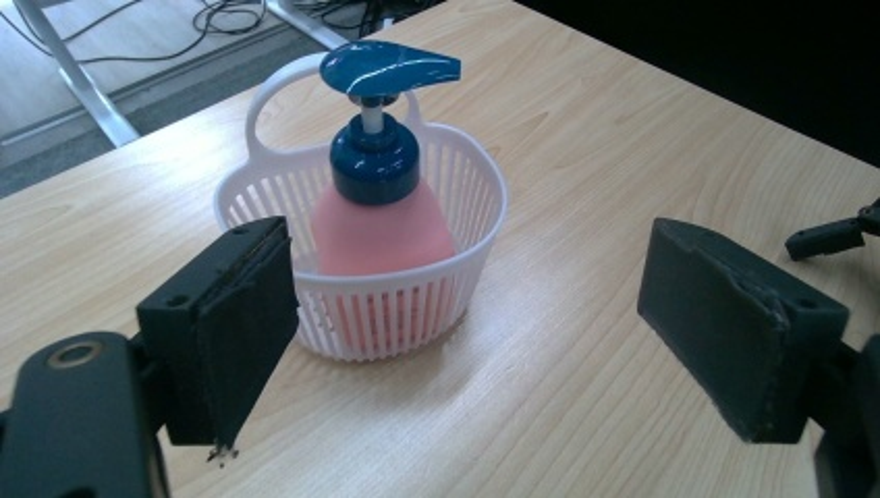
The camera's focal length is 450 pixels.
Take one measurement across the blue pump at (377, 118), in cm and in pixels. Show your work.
Actual size: about 6.2 cm
Endpoints: (355, 200), (398, 43)
Apparent size = sqrt((398 - 355)^2 + (200 - 43)^2) = 163 px
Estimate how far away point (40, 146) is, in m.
1.288
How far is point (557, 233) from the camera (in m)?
0.332
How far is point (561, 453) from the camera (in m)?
0.241
